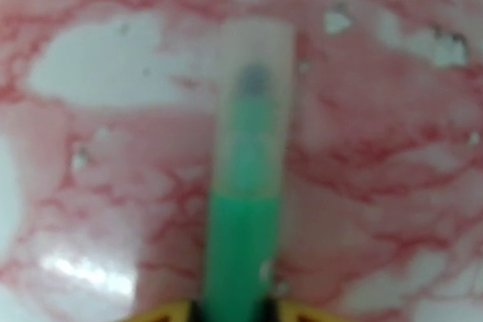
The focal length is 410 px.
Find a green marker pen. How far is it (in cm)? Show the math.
Location: (257, 61)
Endpoints: (208, 222), (278, 228)
Span in pixels = √((278 - 208)² + (228 - 222)²) = 70 px
True span ≈ 1.5 cm
Distance from the camera = focal length × true span / span in pixels = 410 × 1.5 / 70 = 8.8 cm
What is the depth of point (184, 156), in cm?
9.3
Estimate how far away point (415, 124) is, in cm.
9.1
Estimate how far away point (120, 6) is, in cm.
9.3
